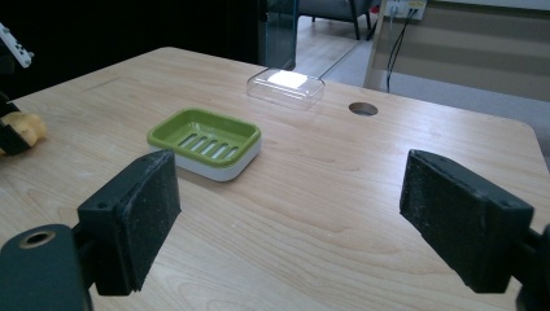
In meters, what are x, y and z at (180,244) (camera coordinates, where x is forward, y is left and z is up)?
(0.267, 0.089, -0.085)

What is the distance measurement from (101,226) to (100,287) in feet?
0.055

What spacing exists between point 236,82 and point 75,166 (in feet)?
1.025

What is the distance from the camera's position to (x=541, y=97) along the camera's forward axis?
1.260 m

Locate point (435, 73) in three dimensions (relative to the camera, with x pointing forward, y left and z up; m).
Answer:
(1.397, -0.801, 0.409)

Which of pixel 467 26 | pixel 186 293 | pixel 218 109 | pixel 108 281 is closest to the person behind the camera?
pixel 108 281

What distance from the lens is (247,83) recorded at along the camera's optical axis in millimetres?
512

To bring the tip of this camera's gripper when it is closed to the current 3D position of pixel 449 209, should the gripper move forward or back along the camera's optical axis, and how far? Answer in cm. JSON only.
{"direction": "back", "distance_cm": 3.2}

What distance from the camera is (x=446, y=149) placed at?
15.49 inches

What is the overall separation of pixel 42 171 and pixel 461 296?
1.534 feet

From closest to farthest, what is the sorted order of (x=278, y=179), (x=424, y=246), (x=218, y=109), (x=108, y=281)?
(x=108, y=281)
(x=424, y=246)
(x=278, y=179)
(x=218, y=109)

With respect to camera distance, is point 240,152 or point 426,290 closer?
point 426,290

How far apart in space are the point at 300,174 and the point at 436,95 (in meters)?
1.548

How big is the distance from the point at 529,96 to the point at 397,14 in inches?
27.84

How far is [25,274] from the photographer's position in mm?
49

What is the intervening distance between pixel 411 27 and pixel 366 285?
56.04 inches

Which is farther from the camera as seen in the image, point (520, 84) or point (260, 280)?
point (520, 84)

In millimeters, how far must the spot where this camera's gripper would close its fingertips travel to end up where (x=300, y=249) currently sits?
173

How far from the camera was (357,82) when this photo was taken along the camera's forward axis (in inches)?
84.96

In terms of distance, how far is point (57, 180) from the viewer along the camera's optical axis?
33.3cm

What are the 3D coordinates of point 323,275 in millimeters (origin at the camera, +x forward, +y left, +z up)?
(244, -43, -105)

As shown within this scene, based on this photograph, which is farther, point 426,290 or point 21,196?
point 21,196

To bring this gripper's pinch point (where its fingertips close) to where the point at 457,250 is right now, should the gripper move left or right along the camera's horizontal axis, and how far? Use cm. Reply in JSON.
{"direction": "right", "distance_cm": 4.2}

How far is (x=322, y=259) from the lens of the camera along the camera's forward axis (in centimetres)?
25.6

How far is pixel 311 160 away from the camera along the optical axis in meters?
0.370

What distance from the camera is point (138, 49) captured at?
1.176 m

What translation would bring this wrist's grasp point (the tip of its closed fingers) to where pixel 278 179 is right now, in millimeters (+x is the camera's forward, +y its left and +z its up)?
(227, 4, -23)
